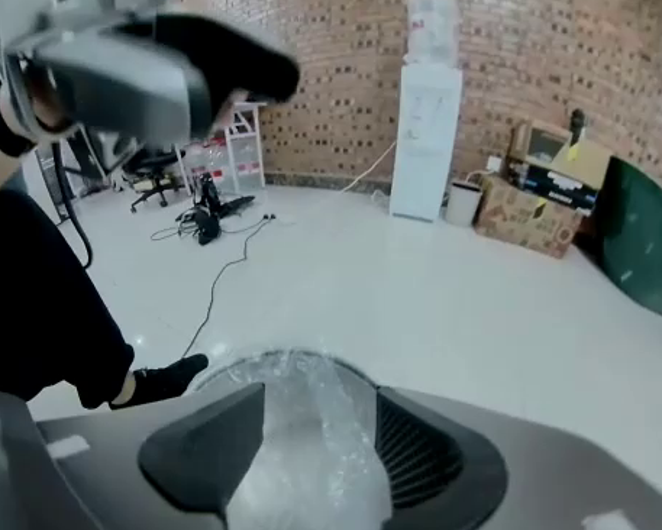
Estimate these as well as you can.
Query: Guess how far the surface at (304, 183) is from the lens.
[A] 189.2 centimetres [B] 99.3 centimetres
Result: A
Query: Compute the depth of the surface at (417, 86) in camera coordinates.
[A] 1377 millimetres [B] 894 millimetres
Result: B
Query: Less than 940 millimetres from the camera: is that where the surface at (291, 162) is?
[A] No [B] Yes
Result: A
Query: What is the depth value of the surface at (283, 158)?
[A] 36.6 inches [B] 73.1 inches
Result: B
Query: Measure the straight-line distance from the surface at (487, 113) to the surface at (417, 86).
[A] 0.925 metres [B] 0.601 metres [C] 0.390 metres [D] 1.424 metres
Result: B
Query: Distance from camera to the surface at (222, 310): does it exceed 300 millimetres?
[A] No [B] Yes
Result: B
